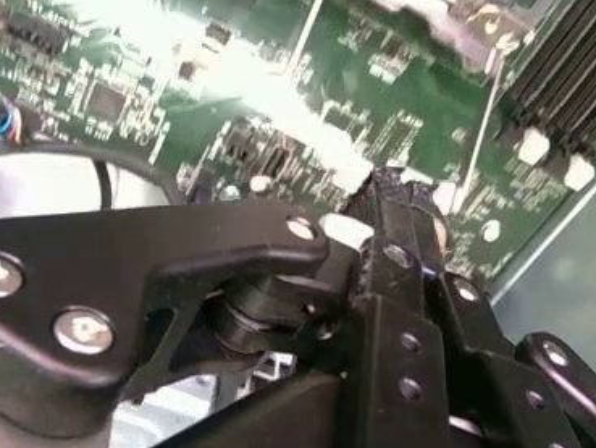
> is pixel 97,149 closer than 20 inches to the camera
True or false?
true
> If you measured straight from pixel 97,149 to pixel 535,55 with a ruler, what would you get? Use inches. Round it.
about 6 inches
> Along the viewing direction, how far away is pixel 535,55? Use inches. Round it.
about 8 inches
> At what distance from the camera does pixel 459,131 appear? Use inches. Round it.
about 9 inches
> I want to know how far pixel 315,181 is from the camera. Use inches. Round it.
about 9 inches
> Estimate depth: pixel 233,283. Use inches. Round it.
about 4 inches
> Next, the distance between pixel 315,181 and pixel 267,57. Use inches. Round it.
about 2 inches
